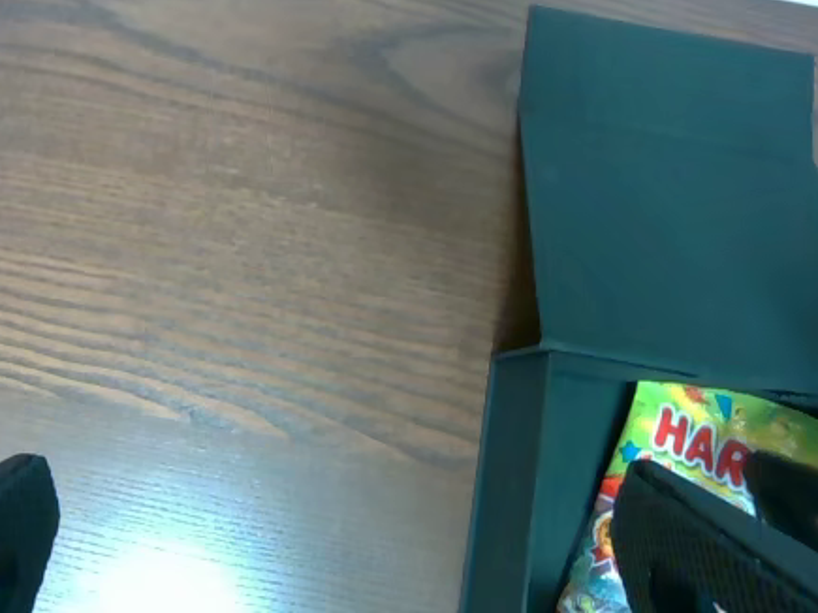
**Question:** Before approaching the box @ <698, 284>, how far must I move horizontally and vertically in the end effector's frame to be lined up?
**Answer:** It's 203 millimeters right and 79 millimeters down in the gripper's frame.

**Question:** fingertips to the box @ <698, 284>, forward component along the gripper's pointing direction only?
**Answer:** About 227 millimeters along the axis.

